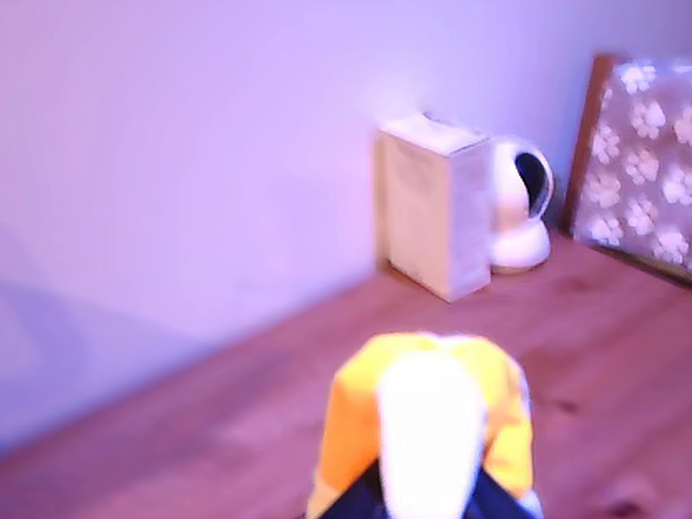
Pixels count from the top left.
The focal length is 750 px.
(1) Which is the closer of the two, the footbag seen at (430, 430) or the point at (270, 88)?
Solution: footbag seen at (430, 430)
(2) What's the depth to the point at (30, 266)? [mm]
Solution: 532
(3) Find the distance between the point at (306, 391) and the camera. [mm]
Solution: 592
(4) How far off is the footbag seen at (430, 430) from the point at (306, 391)? [mm]
Solution: 503
(5) Compute the norm of the vector from the point at (242, 69) to the point at (454, 420). [mm]
Solution: 496
(6) From the camera's point of view, which is nearer: the point at (454, 420) or the point at (471, 255)?
Solution: point at (454, 420)
